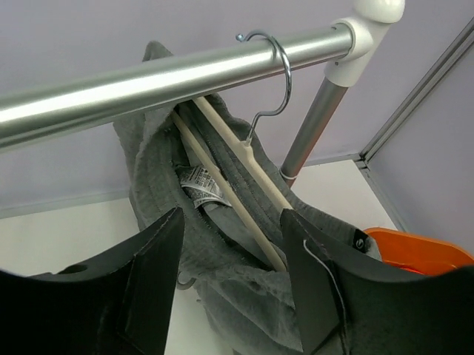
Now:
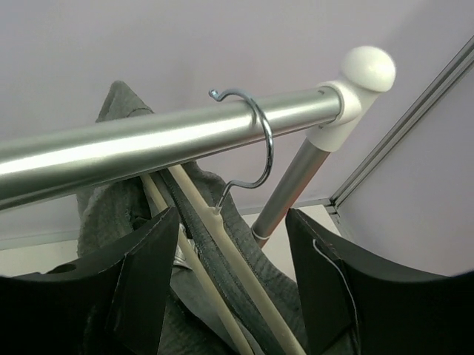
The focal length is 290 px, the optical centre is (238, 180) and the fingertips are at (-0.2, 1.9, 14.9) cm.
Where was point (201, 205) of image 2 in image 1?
[233, 140]
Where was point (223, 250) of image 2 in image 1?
[256, 179]
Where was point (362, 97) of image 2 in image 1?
[373, 31]
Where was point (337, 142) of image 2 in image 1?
[352, 76]
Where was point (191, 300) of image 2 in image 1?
[229, 228]
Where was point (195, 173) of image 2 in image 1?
[227, 118]
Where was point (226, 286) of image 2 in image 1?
[258, 218]
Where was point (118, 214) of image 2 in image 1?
[162, 160]
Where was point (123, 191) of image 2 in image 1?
[164, 140]
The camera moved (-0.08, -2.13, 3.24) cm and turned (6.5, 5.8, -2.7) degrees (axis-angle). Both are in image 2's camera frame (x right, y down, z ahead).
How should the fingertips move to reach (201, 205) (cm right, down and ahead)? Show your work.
In image 1: (233, 140)
Lens distortion: small
With the camera's turn undone = (233, 140) rotated by (-6.5, -5.8, 2.7) degrees = (205, 172)
Parallax in y = 172 - 205 = -33 px
Pixels from centre = 172 - 180 = -8 px
Depth = (focal length * move down - pixels from centre * move ahead) / parallax = (290 * (-2.13) - (-8) * 3.24) / (-33) = (-617.7 - (-25.92)) / (-33) = -591.78 / (-33) = 17.9 cm
Right of the camera = (x - centre x) * depth / focal length = (201 - 238) * 17.9 / 290 = -2.3 cm
Down from the camera = (y - centre y) * depth / focal length = (205 - 180) * 17.9 / 290 = 1.5 cm
From the fingertips = (right, down, depth) - fingertips = (-2.3, 1.5, 17.9) - (-0.2, 1.9, 14.9) = (-2.1, -0.4, 3.0) cm
Would closing now pinch that exact spot? no
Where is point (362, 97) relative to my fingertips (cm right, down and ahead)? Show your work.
In image 1: (373, 31)
Lens distortion: small
With the camera's turn undone = (373, 31) rotated by (-6.5, -5.8, 2.7) degrees = (339, 81)
Parallax in x = 339 - 362 = -23 px
Pixels from centre = 339 - 238 = 101 px
Depth = (focal length * move right - pixels from centre * move ahead) / parallax = (290 * (-0.08) - 101 * 3.24) / (-23) = (-23.2 - 327.24) / (-23) = -350.44 / (-23) = 15.2 cm
Right of the camera = (x - centre x) * depth / focal length = (362 - 238) * 15.2 / 290 = 6.5 cm
Down from the camera = (y - centre y) * depth / focal length = (97 - 180) * 15.2 / 290 = -4.4 cm
From the fingertips = (right, down, depth) - fingertips = (6.5, -4.4, 15.2) - (-0.2, 1.9, 14.9) = (6.7, -6.3, 0.3) cm
Would closing now pinch that exact spot? no
